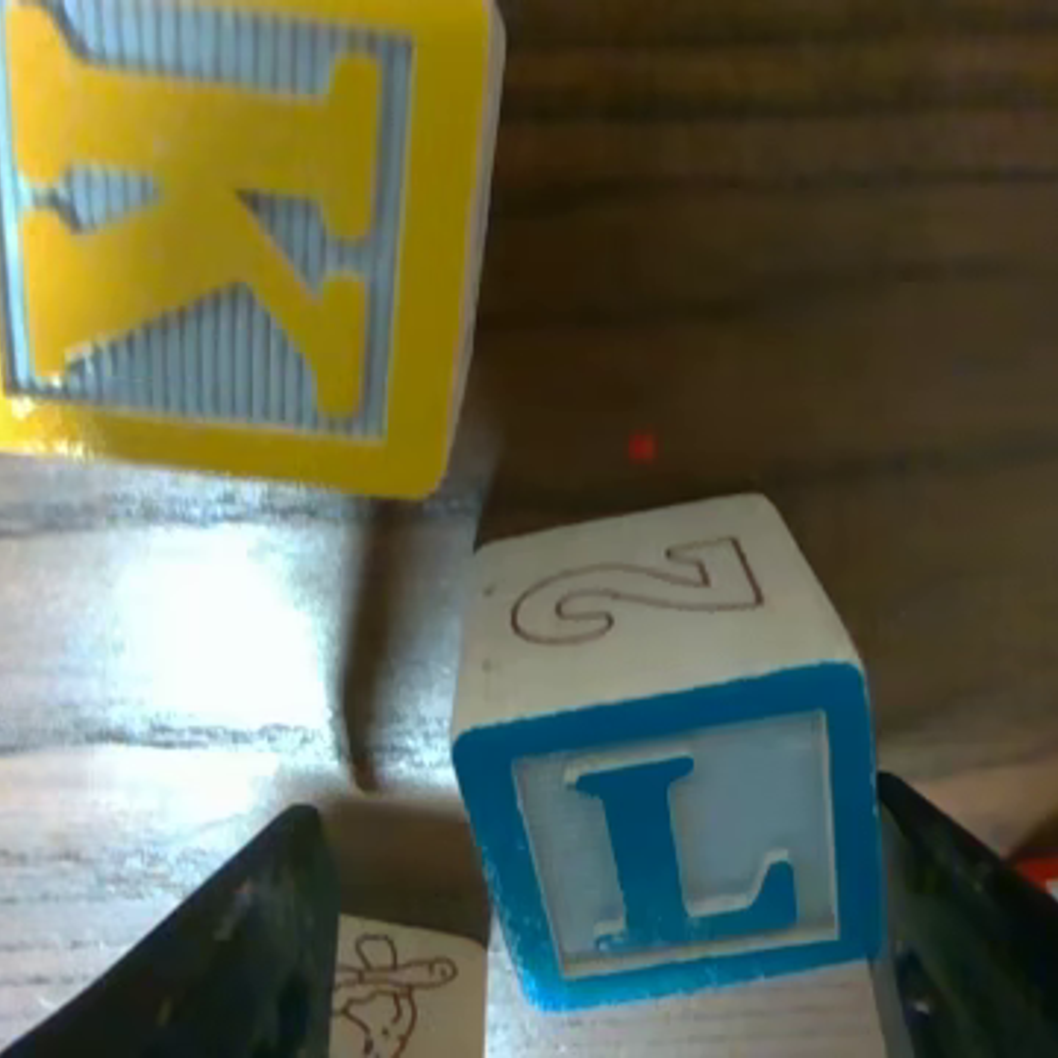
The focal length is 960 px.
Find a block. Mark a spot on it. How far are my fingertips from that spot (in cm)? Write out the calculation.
Where the fingertips would meet: at (565, 875), depth ~ 9.5 cm
Block: at (665, 750), depth ~ 6.8 cm
Ahead = object depth - fingertip depth = 6.8 - 9.5 = -2.7 cm
Right of the fingertips ~ 0.7 cm
Down from the fingertips ~ -1.9 cm
Straight-line distance = sqrt(ahead**2 + right**2 + down**2) = sqrt((-2.7)**2 + 0.7**2 + (-1.9)**2) = 3.4 cm
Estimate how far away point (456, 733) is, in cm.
6.7
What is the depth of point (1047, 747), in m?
0.108
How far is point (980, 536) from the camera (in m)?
0.096
